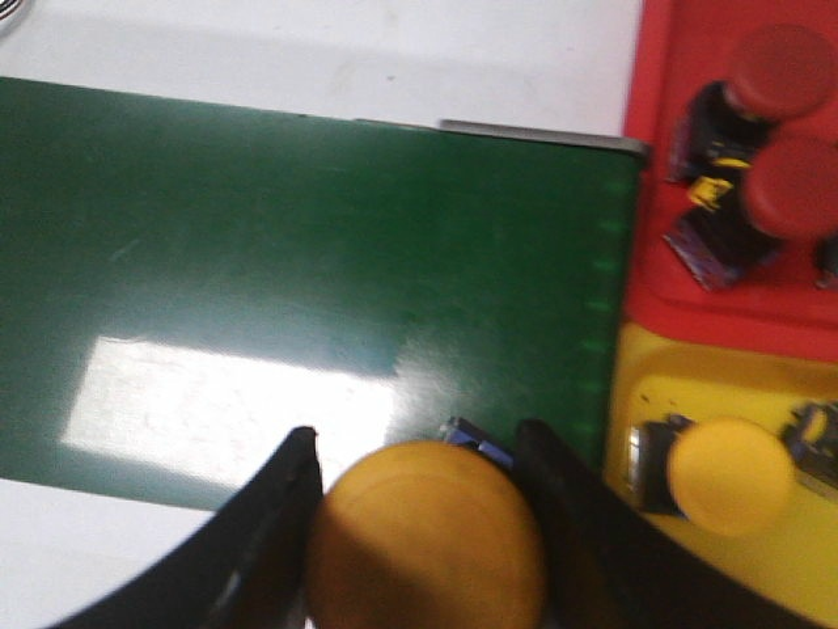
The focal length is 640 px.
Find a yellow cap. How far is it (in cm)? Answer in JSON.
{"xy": [728, 468], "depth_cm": 20.4}
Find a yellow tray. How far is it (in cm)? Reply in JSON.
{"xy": [787, 562], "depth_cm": 26.7}
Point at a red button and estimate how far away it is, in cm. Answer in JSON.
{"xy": [790, 189], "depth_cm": 22.0}
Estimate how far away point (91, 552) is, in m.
0.283
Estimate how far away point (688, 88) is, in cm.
31.2
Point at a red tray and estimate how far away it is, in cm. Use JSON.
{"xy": [668, 295], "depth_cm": 28.9}
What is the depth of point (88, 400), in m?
0.226
